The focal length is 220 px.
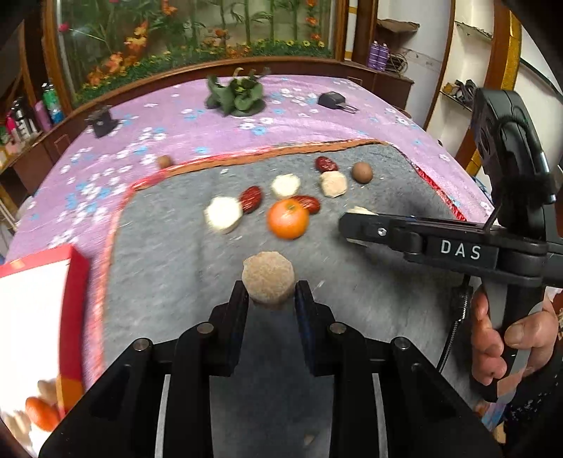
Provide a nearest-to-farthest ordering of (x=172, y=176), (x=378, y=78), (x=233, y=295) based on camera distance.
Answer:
(x=233, y=295), (x=172, y=176), (x=378, y=78)

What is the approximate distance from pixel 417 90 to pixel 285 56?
1001 millimetres

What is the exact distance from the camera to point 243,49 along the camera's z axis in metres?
0.949

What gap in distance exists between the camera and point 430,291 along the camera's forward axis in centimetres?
14.9

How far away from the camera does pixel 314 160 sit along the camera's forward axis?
25.1cm

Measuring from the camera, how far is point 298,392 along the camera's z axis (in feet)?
0.361

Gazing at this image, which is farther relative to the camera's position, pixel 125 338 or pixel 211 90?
pixel 211 90

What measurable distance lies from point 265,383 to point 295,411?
0.093ft

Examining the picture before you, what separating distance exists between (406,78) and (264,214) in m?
1.746

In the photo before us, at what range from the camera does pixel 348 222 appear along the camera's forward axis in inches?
5.92

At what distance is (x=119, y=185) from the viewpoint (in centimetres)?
24.1

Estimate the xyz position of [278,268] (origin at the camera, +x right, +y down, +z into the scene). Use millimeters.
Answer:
(4, 19, 108)

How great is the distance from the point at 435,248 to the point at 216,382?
0.145 m

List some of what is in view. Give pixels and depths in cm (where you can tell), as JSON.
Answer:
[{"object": "tan round chunk", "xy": [268, 279], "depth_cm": 10.5}, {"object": "grey mat", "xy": [168, 282], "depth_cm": 15.6}, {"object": "green plant", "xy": [238, 94], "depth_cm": 34.9}, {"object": "small brown fruit", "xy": [163, 162], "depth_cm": 23.9}, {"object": "brown round fruit", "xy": [362, 172], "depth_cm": 21.8}, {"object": "orange", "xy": [40, 412]}]

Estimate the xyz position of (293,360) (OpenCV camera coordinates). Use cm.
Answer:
(1.5, 8.5, 12.4)

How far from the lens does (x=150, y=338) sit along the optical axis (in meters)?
0.127

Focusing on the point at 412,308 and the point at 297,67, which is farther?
the point at 297,67

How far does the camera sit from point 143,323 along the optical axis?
0.133 m
